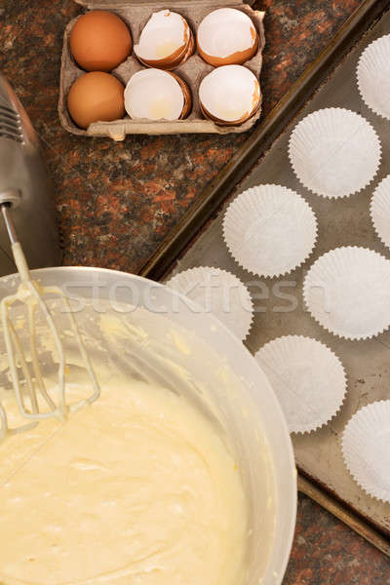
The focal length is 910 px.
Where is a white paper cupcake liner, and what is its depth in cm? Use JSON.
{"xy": [304, 380], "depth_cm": 62.5}
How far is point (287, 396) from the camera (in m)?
0.622
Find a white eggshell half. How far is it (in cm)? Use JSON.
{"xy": [229, 93], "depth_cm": 64.4}
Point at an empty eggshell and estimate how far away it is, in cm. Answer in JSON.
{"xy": [157, 96], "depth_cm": 64.3}
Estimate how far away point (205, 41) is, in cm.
65.3
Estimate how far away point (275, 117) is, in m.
0.659
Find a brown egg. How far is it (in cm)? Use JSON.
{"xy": [100, 41], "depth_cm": 64.5}
